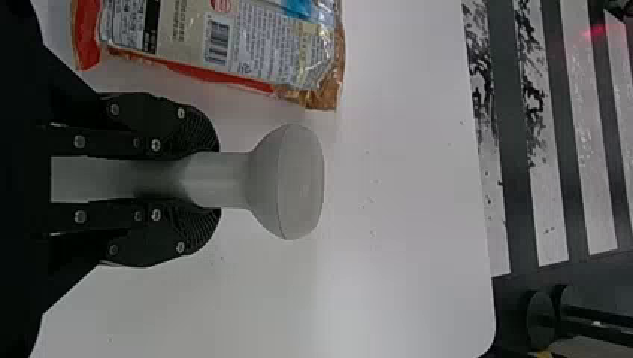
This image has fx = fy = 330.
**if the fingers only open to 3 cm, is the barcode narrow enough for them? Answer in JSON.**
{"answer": true}

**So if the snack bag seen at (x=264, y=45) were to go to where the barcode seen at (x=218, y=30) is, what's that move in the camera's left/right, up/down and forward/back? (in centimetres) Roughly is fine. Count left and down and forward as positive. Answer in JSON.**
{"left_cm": 3, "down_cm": 0, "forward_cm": -2}

